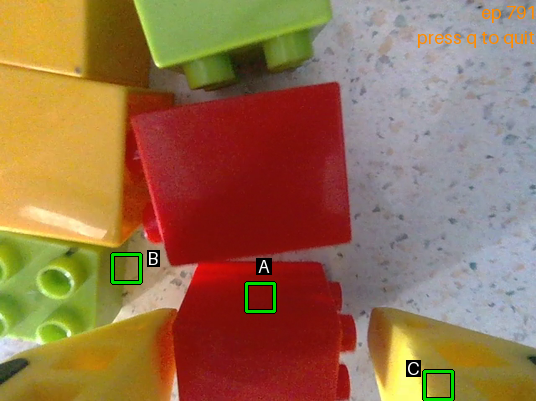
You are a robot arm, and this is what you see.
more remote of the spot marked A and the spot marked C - the spot marked A
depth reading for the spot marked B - 10.3 cm
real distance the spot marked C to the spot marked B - 8.8 cm
